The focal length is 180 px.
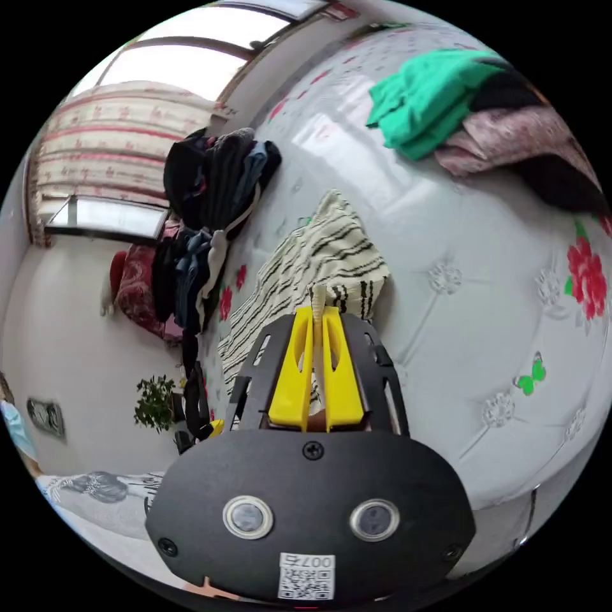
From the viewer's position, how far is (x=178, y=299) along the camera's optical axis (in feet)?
2.033

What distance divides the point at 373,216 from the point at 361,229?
0.028m

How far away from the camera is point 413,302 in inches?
6.16

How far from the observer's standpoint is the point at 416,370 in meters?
0.147

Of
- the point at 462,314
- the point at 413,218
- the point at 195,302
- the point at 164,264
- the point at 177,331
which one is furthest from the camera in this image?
the point at 177,331

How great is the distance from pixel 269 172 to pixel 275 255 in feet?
1.097

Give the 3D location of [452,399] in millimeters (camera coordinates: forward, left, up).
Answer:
(116, -129, -77)

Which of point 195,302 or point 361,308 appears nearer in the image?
point 361,308

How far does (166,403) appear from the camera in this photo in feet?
2.587

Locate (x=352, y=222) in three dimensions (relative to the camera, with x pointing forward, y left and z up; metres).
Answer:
(0.199, -0.054, 0.110)

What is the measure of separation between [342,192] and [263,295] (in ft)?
0.757

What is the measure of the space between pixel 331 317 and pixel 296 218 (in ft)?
0.912

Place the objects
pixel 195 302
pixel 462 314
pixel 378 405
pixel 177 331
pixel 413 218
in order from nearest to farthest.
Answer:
1. pixel 378 405
2. pixel 462 314
3. pixel 413 218
4. pixel 195 302
5. pixel 177 331

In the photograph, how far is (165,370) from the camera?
1175 millimetres

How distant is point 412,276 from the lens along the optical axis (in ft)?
0.522

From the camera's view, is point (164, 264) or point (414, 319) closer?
point (414, 319)

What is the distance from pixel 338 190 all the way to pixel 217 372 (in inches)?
25.76

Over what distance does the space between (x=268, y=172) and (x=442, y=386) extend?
0.617 m

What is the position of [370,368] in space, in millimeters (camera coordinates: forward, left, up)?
(75, -28, -25)

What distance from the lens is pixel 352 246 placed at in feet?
0.641

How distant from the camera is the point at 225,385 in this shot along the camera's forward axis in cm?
51.7

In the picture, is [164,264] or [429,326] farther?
[164,264]

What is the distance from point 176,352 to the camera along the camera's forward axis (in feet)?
4.269
